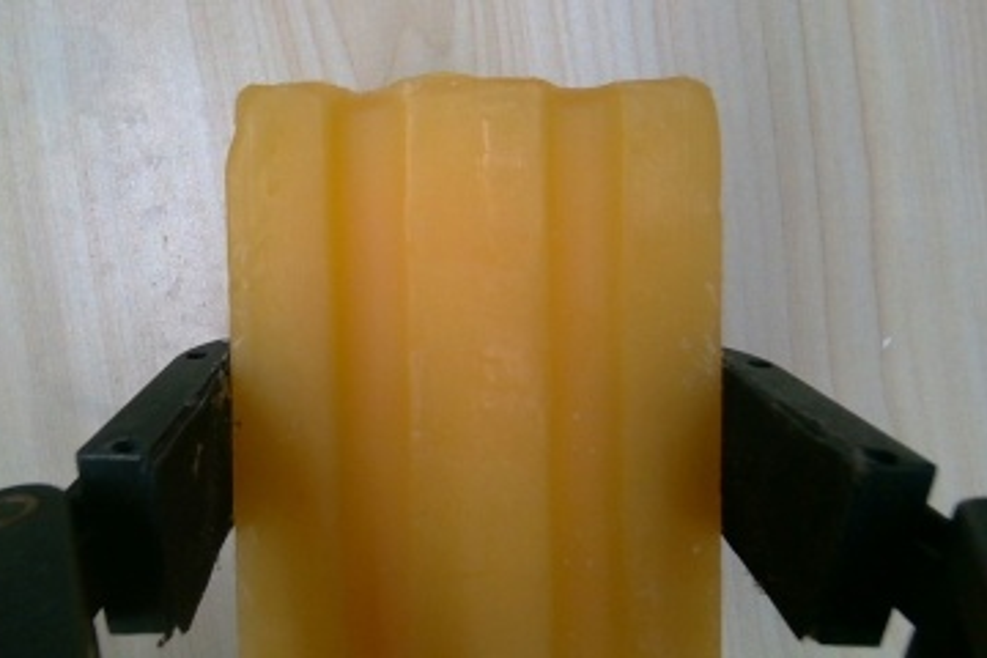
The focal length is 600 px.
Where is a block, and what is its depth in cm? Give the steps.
Position in the image: (475, 371)
Edge pixels: (234, 366), (719, 366)
Apparent size = 719 - 234 = 485 px
Physical size ≈ 6.3 cm
Distance = focal length · physical size / apparent size = 600 · 6.3 / 485 = 7.8 cm
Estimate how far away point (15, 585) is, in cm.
5.3
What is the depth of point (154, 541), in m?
0.067
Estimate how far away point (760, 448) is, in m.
0.077
